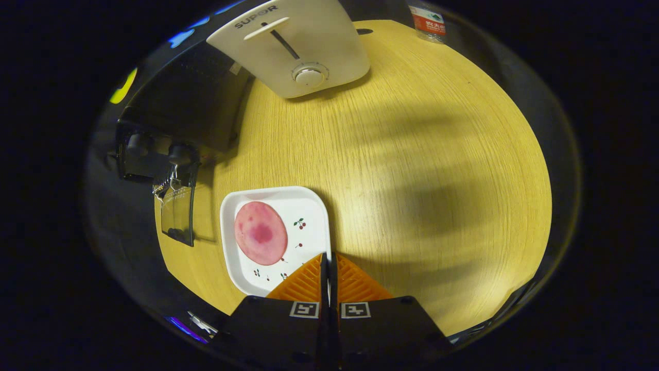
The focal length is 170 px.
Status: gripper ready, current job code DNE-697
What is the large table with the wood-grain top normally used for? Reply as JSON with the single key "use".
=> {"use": "putting things on"}
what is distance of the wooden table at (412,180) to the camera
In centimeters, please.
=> 12.7
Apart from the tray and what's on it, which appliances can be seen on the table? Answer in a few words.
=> White toaster, black oven-like appliance
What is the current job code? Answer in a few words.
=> DNE-697
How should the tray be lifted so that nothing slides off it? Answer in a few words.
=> Grip the rim, keep it level
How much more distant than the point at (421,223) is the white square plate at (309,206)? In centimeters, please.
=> 3.2
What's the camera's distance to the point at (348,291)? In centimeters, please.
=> 8.2
